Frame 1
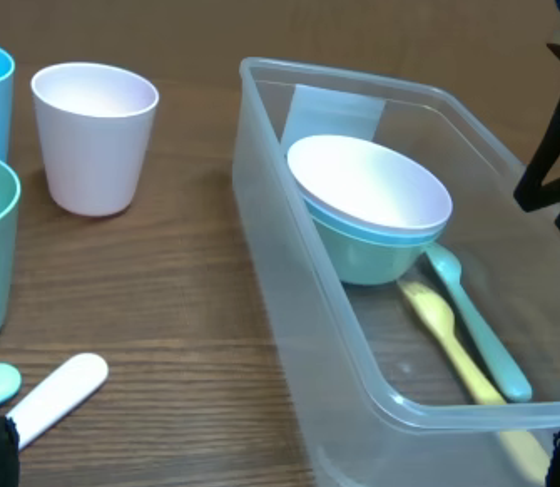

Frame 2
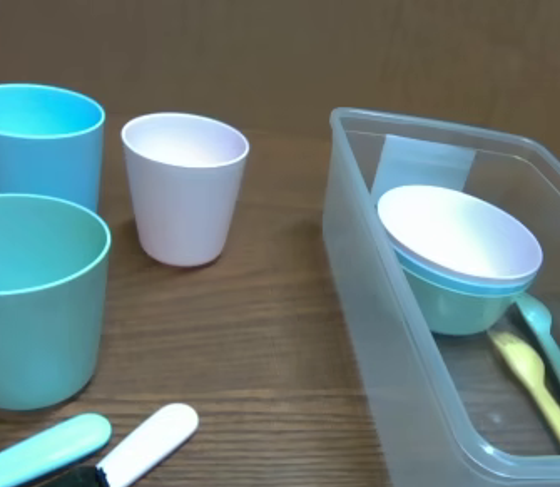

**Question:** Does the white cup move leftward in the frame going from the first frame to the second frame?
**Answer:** No

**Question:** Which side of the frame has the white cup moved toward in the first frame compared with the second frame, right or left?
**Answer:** Left

